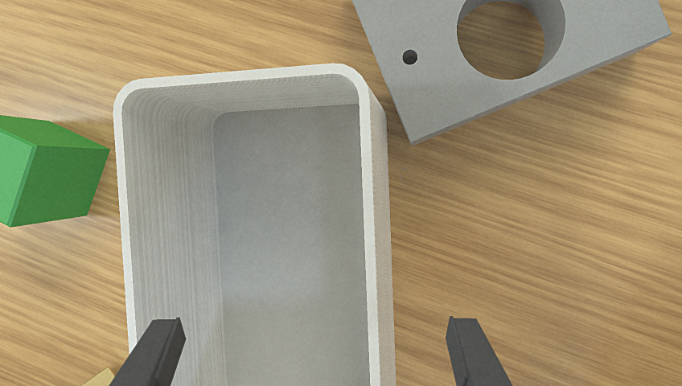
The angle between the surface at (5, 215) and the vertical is 89 deg.
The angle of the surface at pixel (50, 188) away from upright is 0 deg.
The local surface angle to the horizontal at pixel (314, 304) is 0 deg.
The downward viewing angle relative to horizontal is 80 deg.
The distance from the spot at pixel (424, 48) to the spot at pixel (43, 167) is 0.16 m.
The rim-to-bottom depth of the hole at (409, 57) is 0.01 m.
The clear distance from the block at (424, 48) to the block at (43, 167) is 0.13 m.
